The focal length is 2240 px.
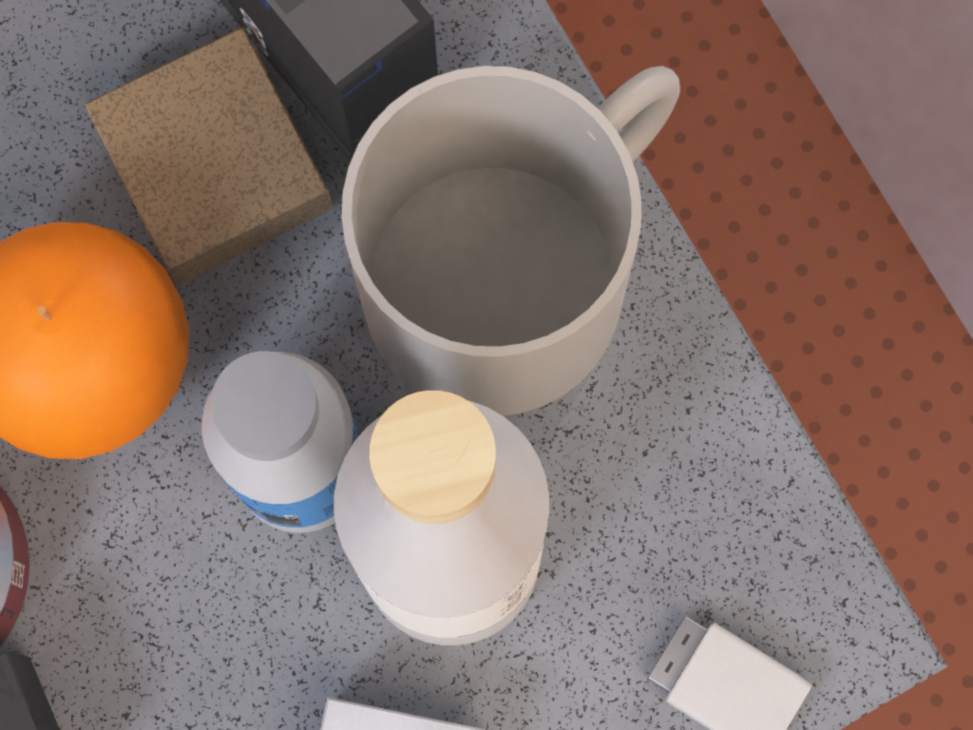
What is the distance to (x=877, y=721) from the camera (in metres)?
1.43

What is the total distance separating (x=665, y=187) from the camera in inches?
58.94

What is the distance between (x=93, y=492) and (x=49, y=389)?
71 millimetres

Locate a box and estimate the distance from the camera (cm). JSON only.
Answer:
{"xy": [209, 156], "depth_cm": 76.0}

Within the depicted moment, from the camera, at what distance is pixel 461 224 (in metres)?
0.78

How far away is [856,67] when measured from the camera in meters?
1.41

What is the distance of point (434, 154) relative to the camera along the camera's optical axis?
74.8 cm

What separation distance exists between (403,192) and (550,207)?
0.173 ft

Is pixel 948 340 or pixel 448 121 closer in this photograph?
pixel 448 121

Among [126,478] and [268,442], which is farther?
[126,478]

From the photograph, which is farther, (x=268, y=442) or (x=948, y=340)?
(x=948, y=340)

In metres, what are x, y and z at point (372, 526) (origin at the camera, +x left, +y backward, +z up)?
(0.030, -0.595, -0.043)

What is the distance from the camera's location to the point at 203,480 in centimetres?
76.4

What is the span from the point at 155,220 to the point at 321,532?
0.12 metres

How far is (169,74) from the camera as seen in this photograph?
0.77 meters

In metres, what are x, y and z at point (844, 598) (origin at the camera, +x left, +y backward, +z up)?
(-0.121, -0.756, -0.079)

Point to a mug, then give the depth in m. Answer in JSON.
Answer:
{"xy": [499, 229], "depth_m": 0.776}

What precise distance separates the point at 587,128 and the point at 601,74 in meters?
0.83

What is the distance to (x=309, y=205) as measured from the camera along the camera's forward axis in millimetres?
763
